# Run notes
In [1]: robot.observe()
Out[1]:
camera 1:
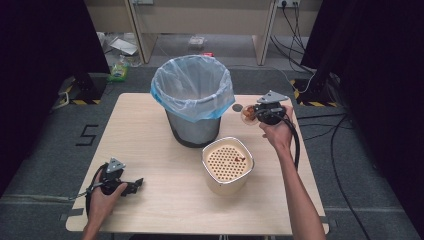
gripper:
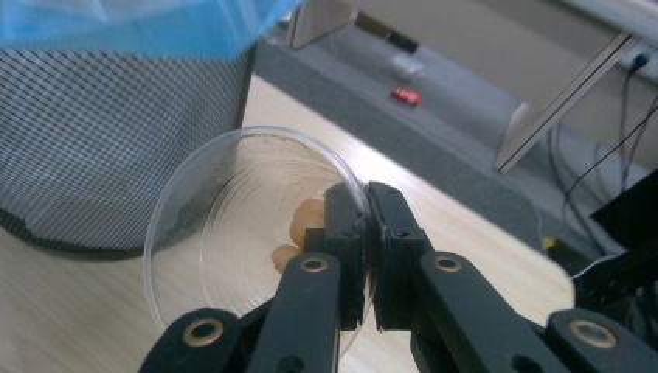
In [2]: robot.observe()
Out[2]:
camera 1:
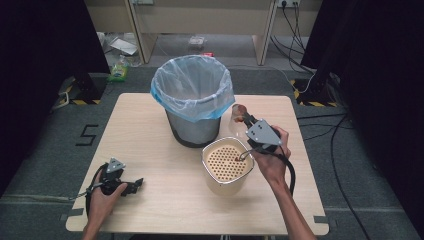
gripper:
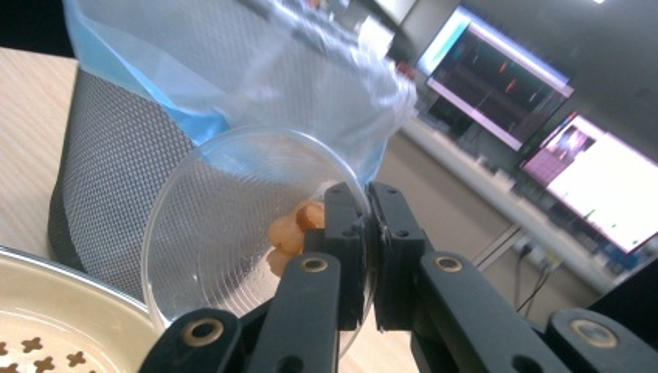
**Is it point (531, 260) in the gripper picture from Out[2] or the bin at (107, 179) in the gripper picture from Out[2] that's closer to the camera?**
The bin at (107, 179) in the gripper picture from Out[2].

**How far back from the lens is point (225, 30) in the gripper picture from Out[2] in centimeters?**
15.1 centimetres.

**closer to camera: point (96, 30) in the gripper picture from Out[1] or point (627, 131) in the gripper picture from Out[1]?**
Point (96, 30) in the gripper picture from Out[1].

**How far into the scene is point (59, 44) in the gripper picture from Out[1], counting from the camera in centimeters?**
9.9 centimetres.

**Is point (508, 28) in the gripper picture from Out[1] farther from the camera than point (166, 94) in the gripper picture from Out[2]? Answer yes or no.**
Yes.

